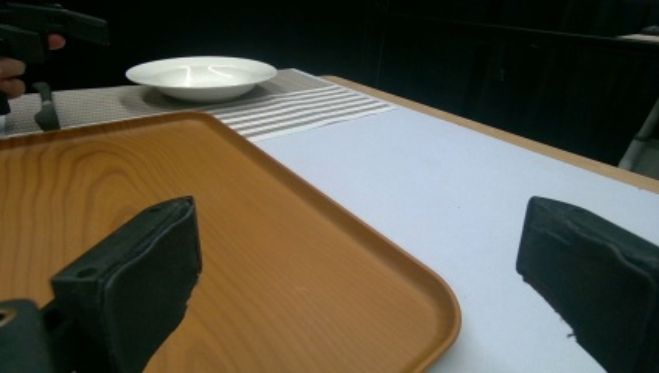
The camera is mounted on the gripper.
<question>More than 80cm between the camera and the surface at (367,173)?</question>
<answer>no</answer>
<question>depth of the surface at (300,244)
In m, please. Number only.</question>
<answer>0.226</answer>
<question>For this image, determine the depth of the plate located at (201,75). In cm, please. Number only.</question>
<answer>55.9</answer>
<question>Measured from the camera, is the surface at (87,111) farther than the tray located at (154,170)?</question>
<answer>yes</answer>
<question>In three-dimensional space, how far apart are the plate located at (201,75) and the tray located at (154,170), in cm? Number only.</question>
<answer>31.4</answer>
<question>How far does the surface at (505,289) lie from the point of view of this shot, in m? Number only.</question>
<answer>0.206</answer>
